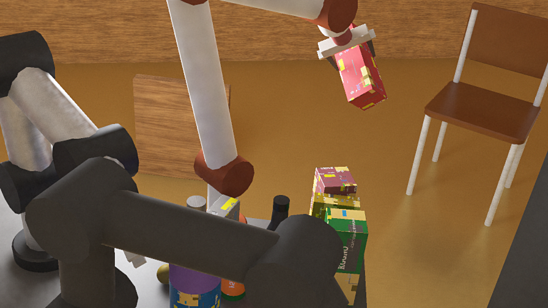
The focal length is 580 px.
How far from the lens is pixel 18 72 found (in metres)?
0.983

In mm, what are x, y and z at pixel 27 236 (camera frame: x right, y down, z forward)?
(-491, 164, 1158)

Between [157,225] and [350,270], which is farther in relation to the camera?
[350,270]

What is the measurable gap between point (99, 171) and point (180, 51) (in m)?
0.340

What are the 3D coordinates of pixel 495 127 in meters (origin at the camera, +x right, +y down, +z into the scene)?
(0.935, -0.113, 2.457)

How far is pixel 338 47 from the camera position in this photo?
50.41 inches

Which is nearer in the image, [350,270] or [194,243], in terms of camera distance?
[194,243]

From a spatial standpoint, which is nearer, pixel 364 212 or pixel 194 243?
pixel 194 243

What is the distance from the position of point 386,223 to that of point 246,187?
1489mm

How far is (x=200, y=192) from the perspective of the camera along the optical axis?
2669 mm

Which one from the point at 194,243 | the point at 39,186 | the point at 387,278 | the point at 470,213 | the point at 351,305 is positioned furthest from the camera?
the point at 470,213

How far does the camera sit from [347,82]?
4.429ft

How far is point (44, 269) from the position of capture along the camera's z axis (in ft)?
3.808

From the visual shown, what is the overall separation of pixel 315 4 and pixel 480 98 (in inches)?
71.58

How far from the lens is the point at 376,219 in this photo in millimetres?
2604

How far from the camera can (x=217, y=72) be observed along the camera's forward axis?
3.420 feet

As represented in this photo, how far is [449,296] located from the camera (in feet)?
7.318

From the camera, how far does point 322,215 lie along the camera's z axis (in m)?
1.170

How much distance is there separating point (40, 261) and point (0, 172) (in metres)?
0.194

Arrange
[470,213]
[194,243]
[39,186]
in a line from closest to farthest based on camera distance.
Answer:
[194,243]
[39,186]
[470,213]

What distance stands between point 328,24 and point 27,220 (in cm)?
66.3

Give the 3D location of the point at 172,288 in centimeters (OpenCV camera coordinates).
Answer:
(-16.8, 22.3, 96.0)

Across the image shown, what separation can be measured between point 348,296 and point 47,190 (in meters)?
0.650
